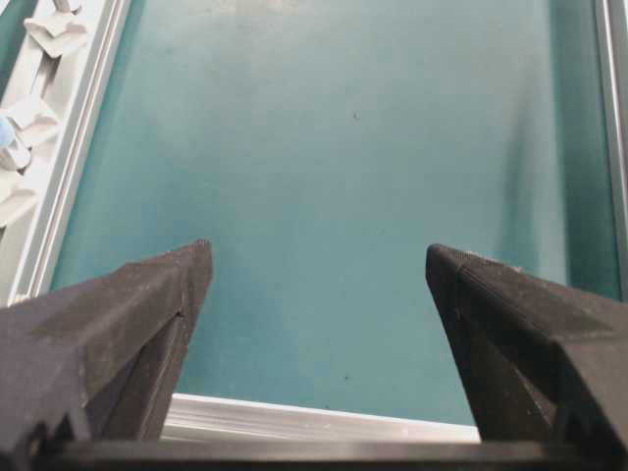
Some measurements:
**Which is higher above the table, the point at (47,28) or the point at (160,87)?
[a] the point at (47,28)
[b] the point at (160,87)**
a

